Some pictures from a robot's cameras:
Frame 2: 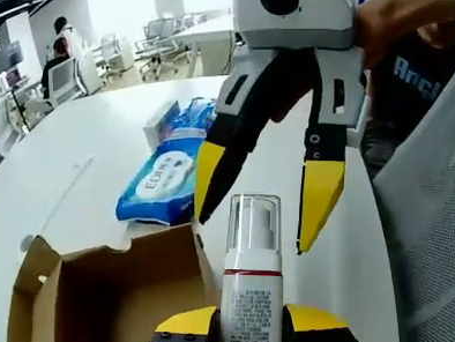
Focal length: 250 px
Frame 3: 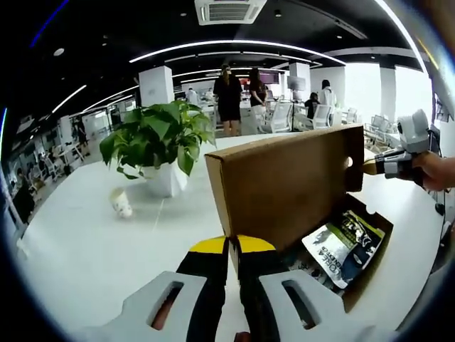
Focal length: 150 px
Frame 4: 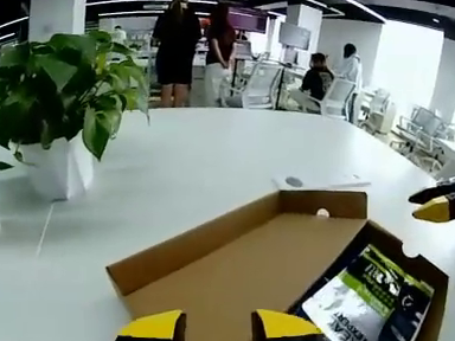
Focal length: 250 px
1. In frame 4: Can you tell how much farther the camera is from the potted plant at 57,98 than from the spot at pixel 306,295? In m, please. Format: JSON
{"value_m": 0.082}
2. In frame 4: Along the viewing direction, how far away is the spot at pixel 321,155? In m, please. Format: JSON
{"value_m": 0.703}
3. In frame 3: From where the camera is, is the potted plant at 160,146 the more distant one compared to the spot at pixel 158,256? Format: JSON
{"value": true}
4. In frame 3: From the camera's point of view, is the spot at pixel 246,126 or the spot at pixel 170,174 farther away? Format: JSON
{"value": "spot at pixel 246,126"}
